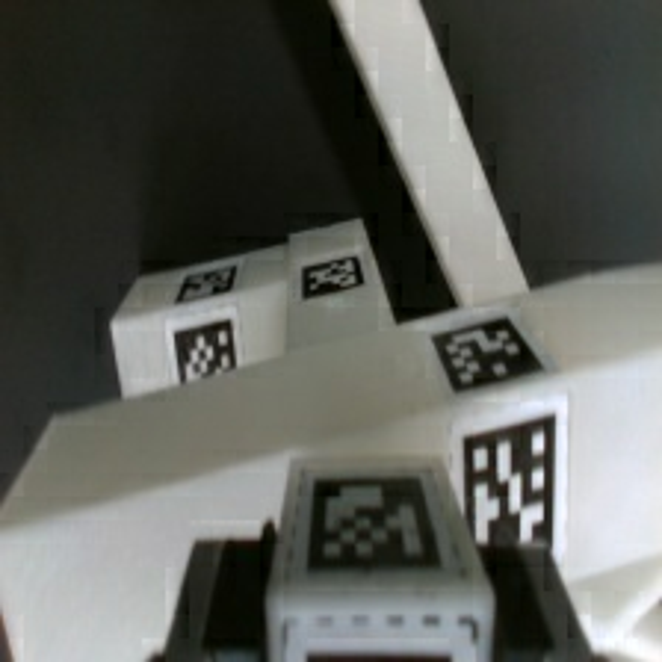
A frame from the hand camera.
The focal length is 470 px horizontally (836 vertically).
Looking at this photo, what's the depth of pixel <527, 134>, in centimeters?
approx. 18.5 centimetres
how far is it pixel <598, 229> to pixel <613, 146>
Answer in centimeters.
approx. 1.9 centimetres
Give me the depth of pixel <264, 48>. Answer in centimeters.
approx. 17.2 centimetres
